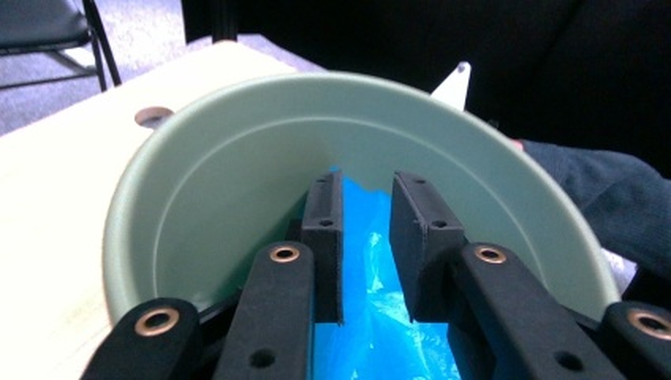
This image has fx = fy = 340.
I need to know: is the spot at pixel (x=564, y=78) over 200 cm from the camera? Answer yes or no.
No
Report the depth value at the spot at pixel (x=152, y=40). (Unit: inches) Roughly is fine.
67
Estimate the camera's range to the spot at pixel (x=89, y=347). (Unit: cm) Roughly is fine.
26
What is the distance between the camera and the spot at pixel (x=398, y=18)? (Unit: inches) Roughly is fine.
46
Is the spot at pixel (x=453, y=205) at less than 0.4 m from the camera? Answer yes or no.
Yes
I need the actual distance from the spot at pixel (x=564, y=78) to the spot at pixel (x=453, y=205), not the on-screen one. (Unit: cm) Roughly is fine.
105
